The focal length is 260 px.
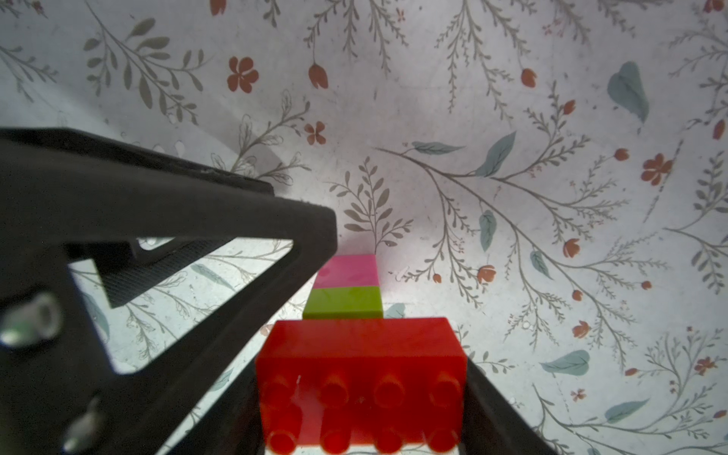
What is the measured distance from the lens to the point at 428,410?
7.2 cm

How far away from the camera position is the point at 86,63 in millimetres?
130

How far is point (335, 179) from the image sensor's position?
0.145 m

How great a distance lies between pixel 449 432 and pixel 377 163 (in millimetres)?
114

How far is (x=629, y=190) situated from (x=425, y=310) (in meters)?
0.137

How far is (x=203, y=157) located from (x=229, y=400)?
11.9cm

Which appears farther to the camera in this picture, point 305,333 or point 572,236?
point 572,236

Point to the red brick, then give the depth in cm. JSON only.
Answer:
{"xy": [361, 393], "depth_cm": 7.1}

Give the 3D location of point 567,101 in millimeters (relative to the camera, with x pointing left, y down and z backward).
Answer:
(-113, -62, -138)

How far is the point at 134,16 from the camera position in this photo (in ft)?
0.412

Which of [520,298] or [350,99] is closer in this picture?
[350,99]

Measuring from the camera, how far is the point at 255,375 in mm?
78

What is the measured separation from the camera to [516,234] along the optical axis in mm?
154

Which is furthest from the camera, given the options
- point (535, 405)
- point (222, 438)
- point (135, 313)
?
point (535, 405)

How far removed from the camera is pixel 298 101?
136 mm

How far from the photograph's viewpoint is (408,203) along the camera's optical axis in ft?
0.488

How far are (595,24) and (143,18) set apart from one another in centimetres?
22.9

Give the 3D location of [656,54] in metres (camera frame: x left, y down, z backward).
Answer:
(-0.157, -0.083, -0.134)
